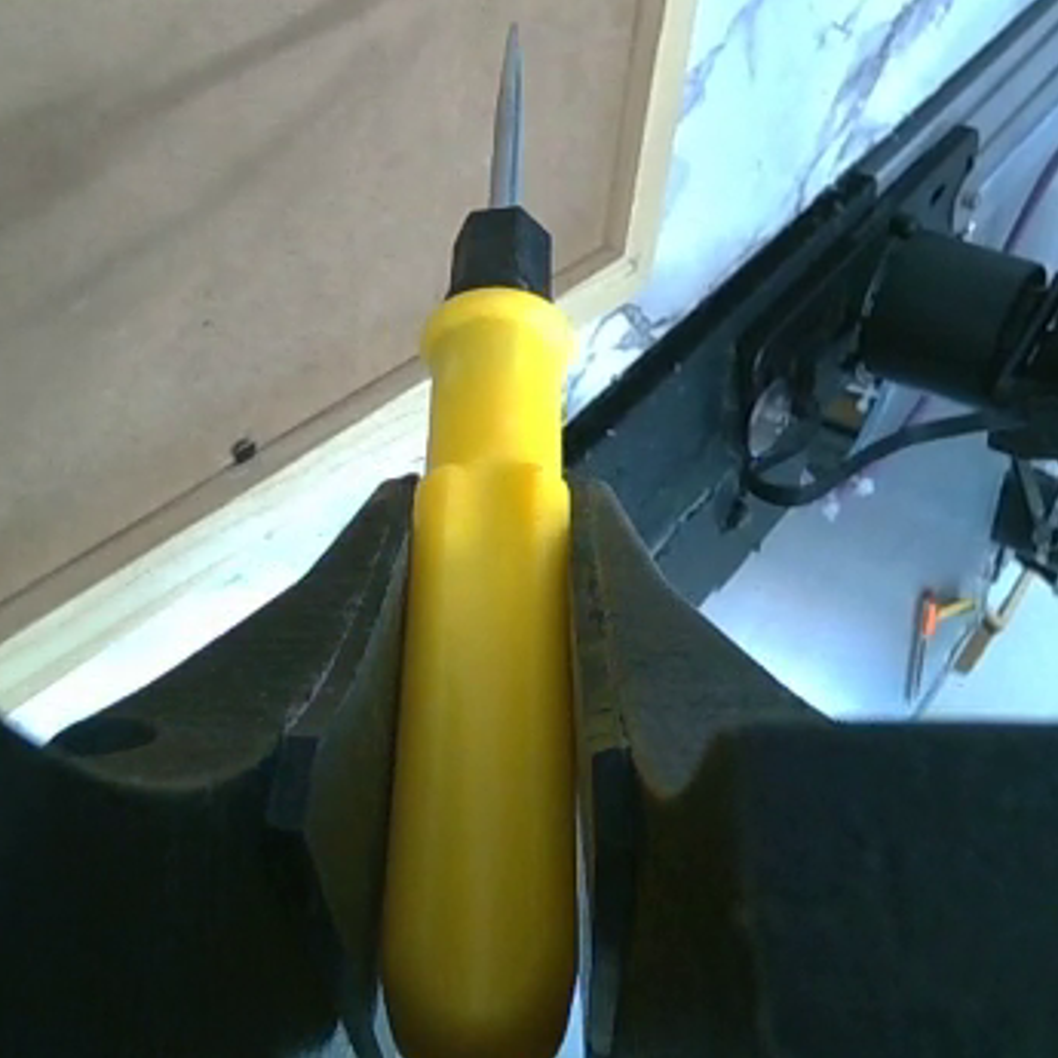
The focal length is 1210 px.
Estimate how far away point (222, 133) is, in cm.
18.4
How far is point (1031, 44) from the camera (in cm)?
56.8
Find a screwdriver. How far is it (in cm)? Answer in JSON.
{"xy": [476, 924], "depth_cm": 9.1}
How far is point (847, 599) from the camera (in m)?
0.640
